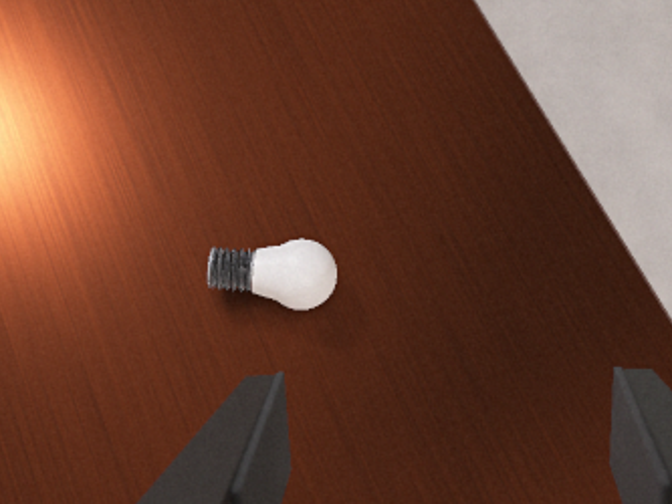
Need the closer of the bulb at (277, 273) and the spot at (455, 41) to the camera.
The bulb at (277, 273)
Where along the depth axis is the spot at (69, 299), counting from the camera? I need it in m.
Approx. 0.25 meters
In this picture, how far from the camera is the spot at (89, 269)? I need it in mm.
Approx. 254 millimeters
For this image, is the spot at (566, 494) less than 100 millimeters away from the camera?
Nope
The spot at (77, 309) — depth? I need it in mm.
Approx. 250 millimeters
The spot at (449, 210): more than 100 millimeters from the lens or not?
Yep
